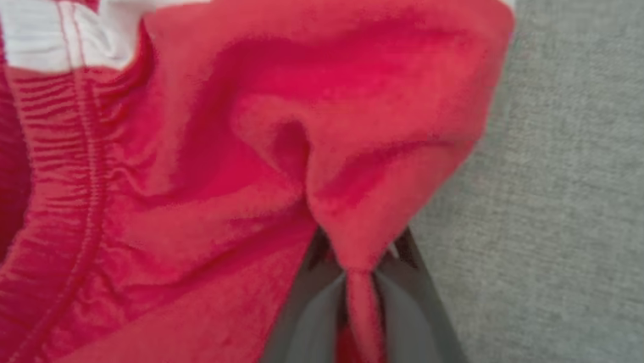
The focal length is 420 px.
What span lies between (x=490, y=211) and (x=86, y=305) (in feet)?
0.35

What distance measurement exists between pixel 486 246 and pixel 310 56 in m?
0.06

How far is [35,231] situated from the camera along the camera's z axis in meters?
0.10

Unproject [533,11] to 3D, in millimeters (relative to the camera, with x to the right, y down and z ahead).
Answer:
(62, -50, 118)

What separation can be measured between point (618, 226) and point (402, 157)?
2.42 inches

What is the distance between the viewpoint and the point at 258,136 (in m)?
0.10

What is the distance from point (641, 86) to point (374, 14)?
7.8 centimetres

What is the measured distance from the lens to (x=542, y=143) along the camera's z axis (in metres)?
0.11

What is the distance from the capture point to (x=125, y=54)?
4.24 inches

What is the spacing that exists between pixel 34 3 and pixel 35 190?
0.152ft

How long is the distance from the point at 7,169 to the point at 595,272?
5.92 inches

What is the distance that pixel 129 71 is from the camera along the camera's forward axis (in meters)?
0.11

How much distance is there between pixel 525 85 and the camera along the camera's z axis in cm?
11.3

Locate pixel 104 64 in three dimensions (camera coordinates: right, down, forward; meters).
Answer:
(-0.054, -0.029, 0.106)

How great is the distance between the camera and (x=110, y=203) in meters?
0.11

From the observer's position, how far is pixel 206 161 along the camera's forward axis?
103 millimetres

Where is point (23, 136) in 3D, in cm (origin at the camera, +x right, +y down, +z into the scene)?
(-7.7, -1.2, 11.0)

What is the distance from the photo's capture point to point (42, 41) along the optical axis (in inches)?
4.09
